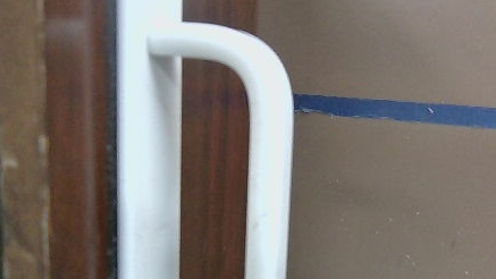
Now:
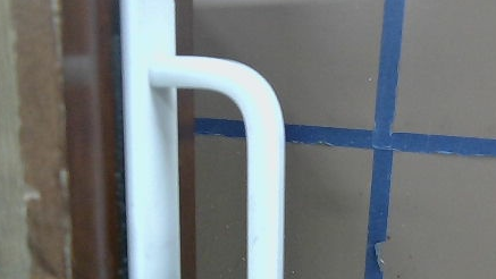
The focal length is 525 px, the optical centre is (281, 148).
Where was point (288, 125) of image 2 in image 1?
[468, 107]
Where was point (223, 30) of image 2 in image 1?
[396, 0]
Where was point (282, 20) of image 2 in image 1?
out of view
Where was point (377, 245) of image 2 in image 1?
out of view
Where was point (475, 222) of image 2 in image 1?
out of view
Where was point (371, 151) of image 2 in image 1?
out of view
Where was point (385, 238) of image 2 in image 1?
out of view
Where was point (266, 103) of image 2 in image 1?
moved
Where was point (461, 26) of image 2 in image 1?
out of view
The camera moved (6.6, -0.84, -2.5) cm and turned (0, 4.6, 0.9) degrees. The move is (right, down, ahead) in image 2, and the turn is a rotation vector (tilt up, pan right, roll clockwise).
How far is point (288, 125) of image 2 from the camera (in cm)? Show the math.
Same point in image 1: (468, 107)
Lens distortion: small
Corrected for the turn = (468, 107) rotated by (0, -4.6, -0.9) degrees = (421, 105)
Disparity in x = 421 - 288 = 133 px
Pixels from centre = 421 - 281 = 140 px
Depth = (focal length * move right - pixels from centre * move ahead) / disparity = (525 * 6.6 - 140 * (-2.5)) / 133 = (3465 - (-350)) / 133 = 3815 / 133 = 28.7 cm
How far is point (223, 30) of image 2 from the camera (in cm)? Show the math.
Same point in image 1: (396, 0)
Lens distortion: small
Corrected for the turn = (396, 0) rotated by (0, -4.6, -0.9) degrees = (350, 1)
Disparity in x = 350 - 223 = 127 px
Pixels from centre = 350 - 281 = 69 px
Depth = (focal length * move right - pixels from centre * move ahead) / disparity = (525 * 6.6 - 69 * (-2.5)) / 127 = (3465 - (-172.5)) / 127 = 3637.5 / 127 = 28.6 cm
